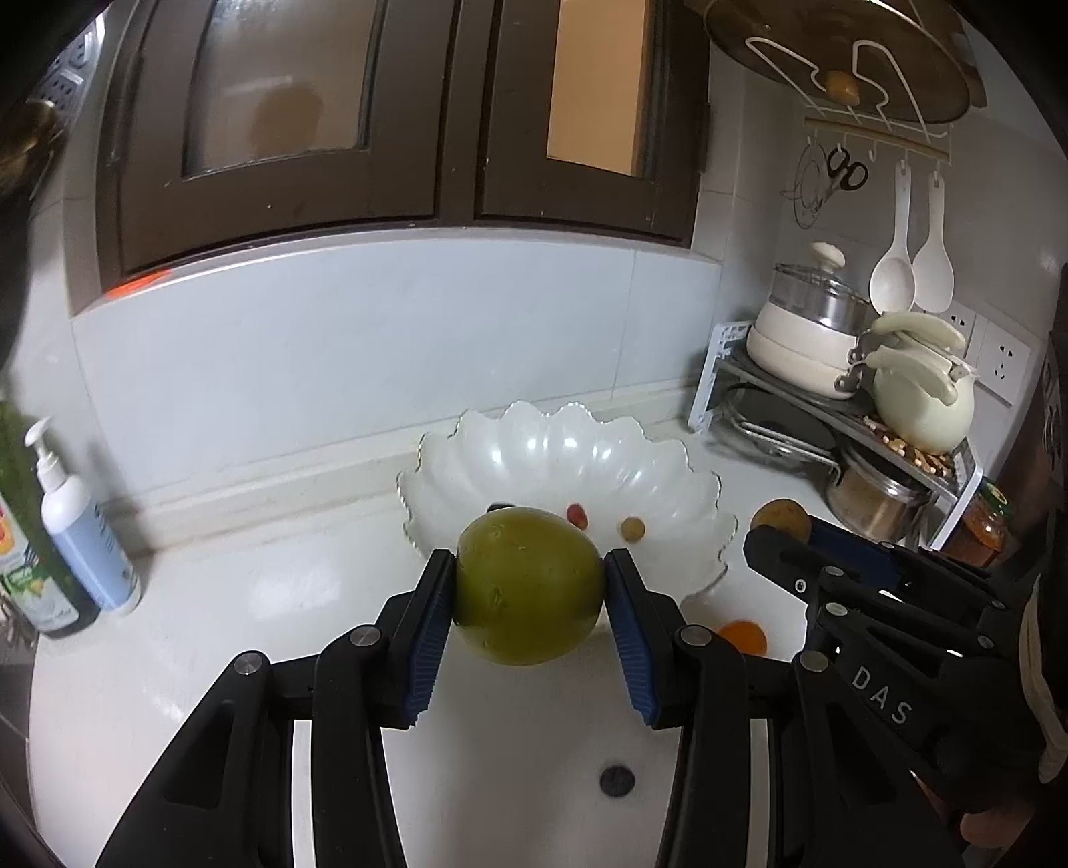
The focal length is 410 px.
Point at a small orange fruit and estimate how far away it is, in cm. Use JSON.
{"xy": [743, 636], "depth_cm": 25.3}
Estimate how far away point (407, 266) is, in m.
0.320
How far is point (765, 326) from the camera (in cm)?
44.8
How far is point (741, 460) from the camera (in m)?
0.531
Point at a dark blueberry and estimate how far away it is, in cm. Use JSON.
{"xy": [616, 780], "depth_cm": 18.4}
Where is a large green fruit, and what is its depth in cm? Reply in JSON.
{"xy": [528, 588], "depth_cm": 9.5}
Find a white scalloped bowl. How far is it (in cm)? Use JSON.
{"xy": [555, 448], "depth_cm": 44.7}
